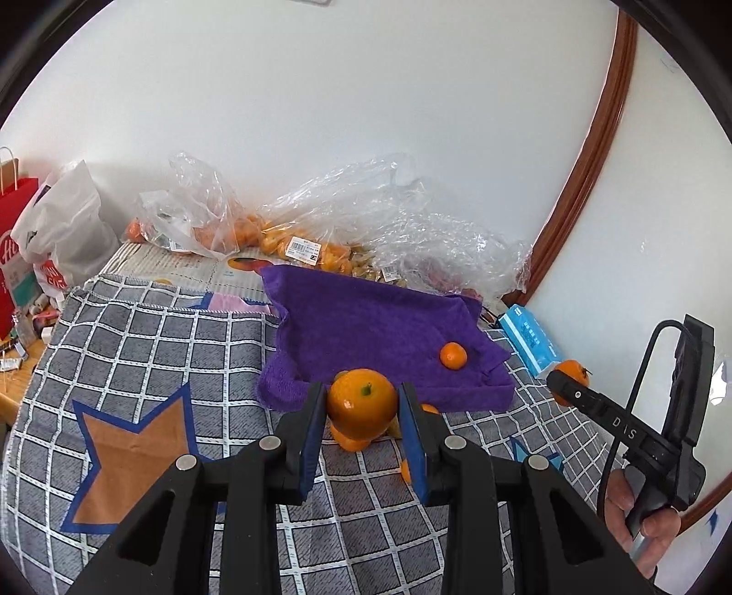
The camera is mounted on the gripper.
The small orange at (362, 403) is how far from the camera in metres? Just the number. -> 0.096
Is the spot at pixel (237, 493) more in the foreground than the checked cloth at (160, 348)? -> yes
From where the camera sits, does the spot at pixel (171, 484) lie nearer than the spot at pixel (238, 304)? -> yes
What's the depth of the spot at pixel (280, 466) in this frame in metres? Just the number. -> 0.068
Which object, the spot at pixel (191, 411) or the spot at pixel (158, 297), has more distance to the camera? -> spot at pixel (158, 297)
depth from camera for the spot at pixel (323, 332)
Answer in metres. Just the number. -> 0.353
How far is the small orange at (362, 403) to the checked cloth at (160, 348) in metres? Just the number. -> 0.255
